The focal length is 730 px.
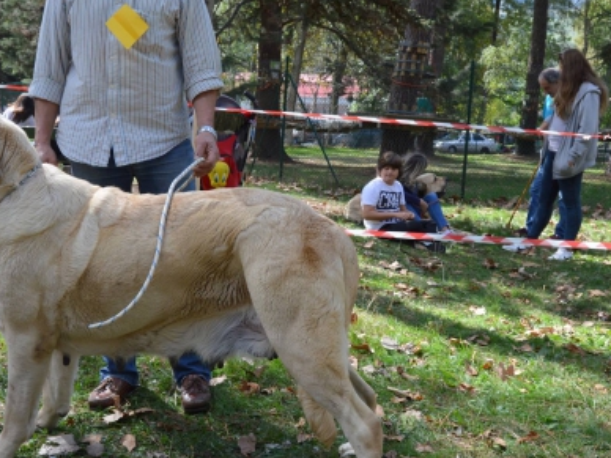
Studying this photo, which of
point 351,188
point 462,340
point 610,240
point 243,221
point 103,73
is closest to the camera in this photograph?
point 243,221

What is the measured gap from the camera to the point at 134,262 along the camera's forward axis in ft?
9.60

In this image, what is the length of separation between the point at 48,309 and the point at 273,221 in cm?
100

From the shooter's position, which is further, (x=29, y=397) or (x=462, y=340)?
(x=462, y=340)

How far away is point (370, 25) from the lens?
1225 centimetres

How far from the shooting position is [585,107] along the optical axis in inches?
320

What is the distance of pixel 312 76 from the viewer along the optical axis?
2099 inches

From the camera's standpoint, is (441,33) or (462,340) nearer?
(462,340)

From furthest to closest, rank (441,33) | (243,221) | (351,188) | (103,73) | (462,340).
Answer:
(441,33)
(351,188)
(462,340)
(103,73)
(243,221)

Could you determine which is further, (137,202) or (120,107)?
(120,107)

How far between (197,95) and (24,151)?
3.33 ft

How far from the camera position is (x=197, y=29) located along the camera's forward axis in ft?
12.2

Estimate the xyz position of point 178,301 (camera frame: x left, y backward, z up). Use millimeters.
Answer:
(521, -2966, -297)

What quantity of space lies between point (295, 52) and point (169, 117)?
29348 mm

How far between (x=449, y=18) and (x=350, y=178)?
27.7 feet

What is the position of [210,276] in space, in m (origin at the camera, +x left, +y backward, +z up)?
(0.39, -2.94, -0.19)

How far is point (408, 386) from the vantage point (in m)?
4.26

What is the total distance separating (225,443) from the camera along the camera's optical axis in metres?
3.49

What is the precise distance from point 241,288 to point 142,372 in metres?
1.57

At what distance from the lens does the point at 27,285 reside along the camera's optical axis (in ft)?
9.56

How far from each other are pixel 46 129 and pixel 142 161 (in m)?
0.57

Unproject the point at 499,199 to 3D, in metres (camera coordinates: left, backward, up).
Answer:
(-3.47, -13.13, 0.53)

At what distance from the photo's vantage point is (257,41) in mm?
18497
